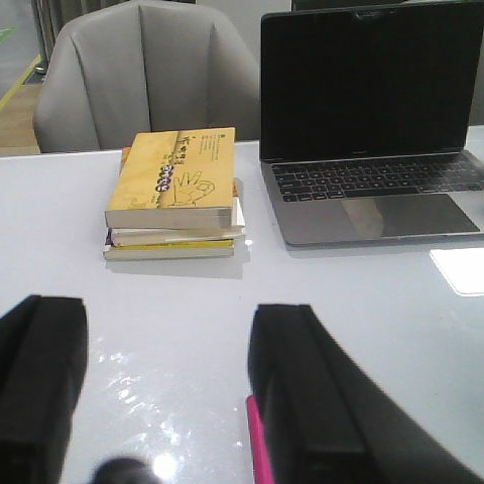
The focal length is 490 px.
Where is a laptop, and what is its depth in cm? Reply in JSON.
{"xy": [367, 86], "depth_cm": 70.2}
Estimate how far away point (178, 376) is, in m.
0.443
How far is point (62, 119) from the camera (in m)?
0.982
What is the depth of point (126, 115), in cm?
107.6
